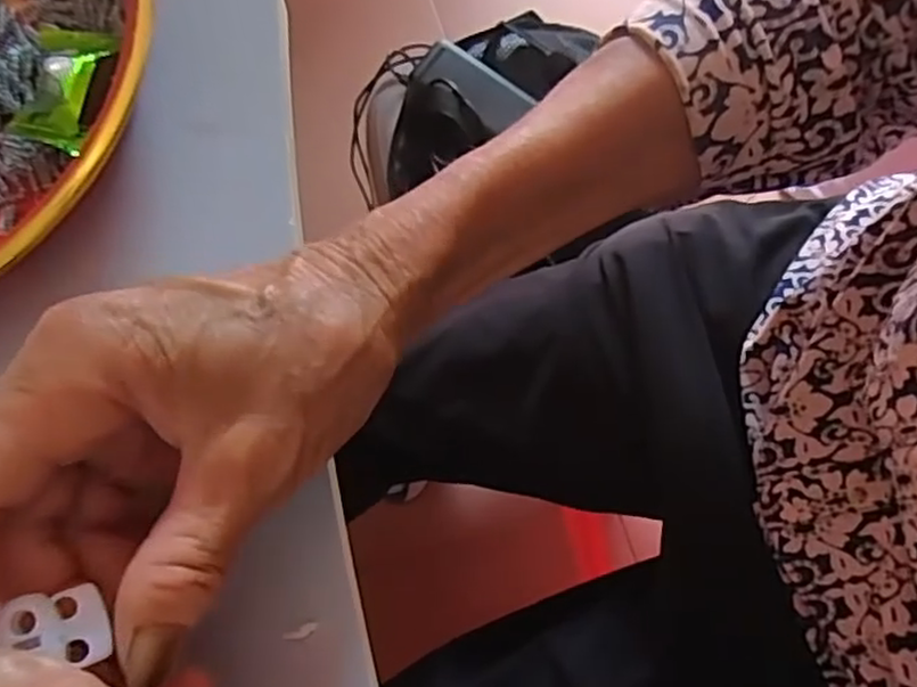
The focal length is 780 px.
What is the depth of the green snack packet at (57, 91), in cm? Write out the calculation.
Edges: (81, 30), (40, 142)
Actual span: about 3.9 cm
Apparent span = sqrt((81 - 40)^2 + (142 - 30)^2) = 119 px
Depth = focal length * actual span / apparent span = 780 * 3.9 / 119 = 25.6 cm
